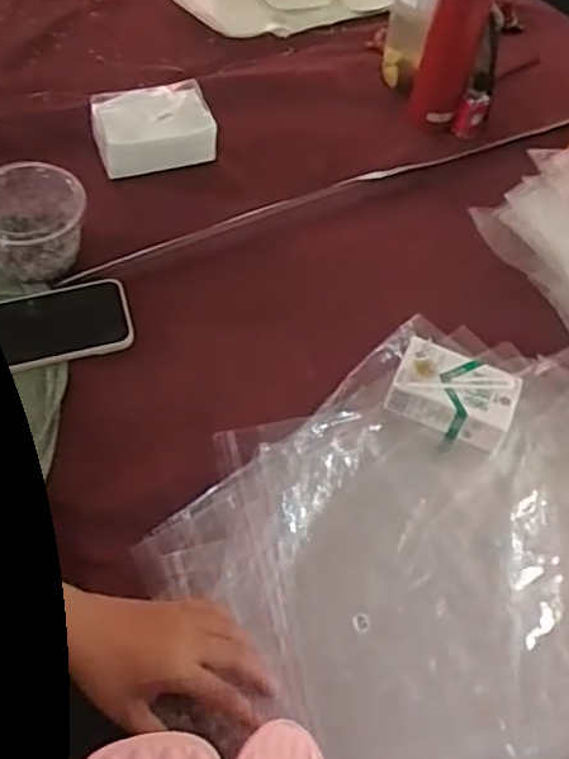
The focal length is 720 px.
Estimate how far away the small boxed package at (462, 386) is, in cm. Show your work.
Opposite edges: (395, 373), (512, 422)
Actual size ≈ 11.9 cm
Size in the image = sqrt((512 - 395)^2 + (422 - 373)^2) = 127 px
Depth = focal length * actual size / size in the image = 720 * 11.9 / 127 = 67.5 cm
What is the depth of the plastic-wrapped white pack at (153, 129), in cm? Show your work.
Opposite edges: (93, 138), (214, 118)
Actual size ≈ 14.7 cm
Size in the image = sqrt((214 - 93)^2 + (138 - 118)^2) = 123 px
Depth = focal length * actual size / size in the image = 720 * 14.7 / 123 = 86.0 cm
